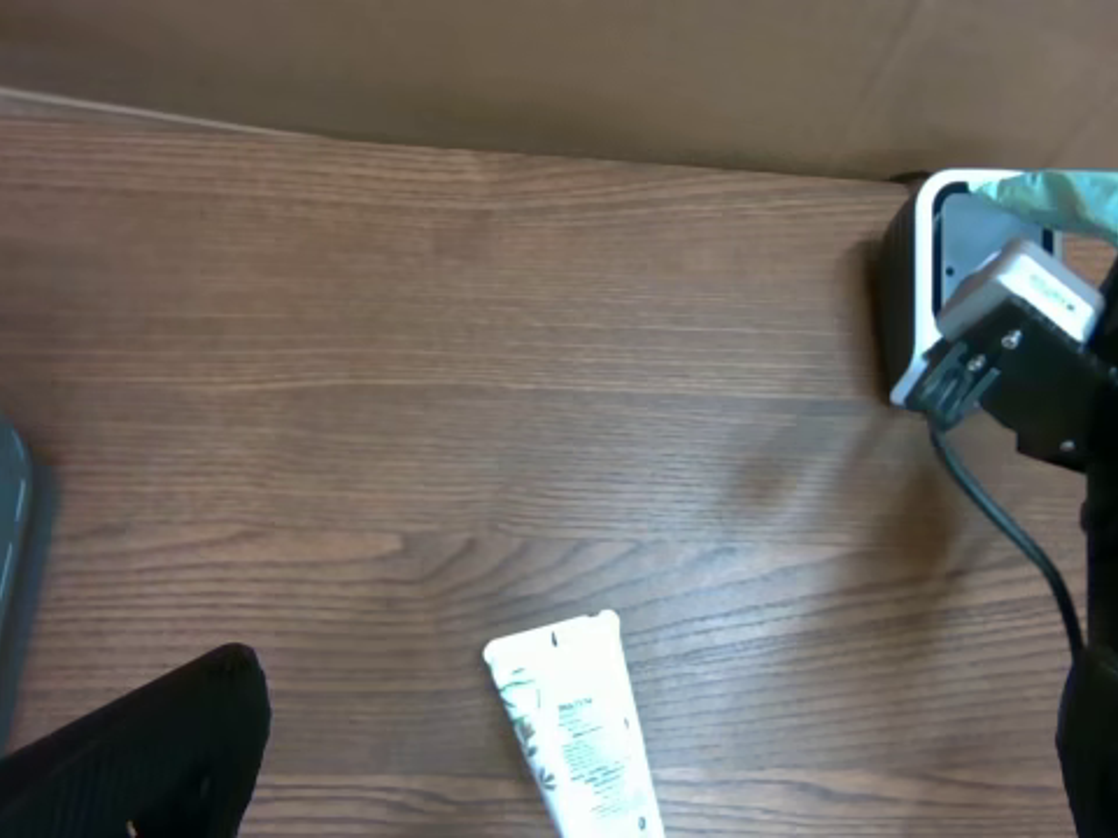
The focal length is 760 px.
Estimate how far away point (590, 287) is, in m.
0.476
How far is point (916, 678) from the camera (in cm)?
42.6
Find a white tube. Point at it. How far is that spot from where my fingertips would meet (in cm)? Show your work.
Where the fingertips would meet: pixel (645, 689), depth: about 9.5 cm
White tube: pixel (557, 664), depth: about 38.3 cm
Ahead = object depth - fingertip depth = 38.3 - 9.5 = 28.8 cm
Right of the fingertips: about -4.7 cm
Down from the fingertips: about 8.9 cm
Straight-line distance = sqrt(ahead^2 + right^2 + down^2) = sqrt(28.8^2 + (-4.7)^2 + 8.9^2) = 30.5 cm
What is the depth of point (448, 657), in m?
0.403
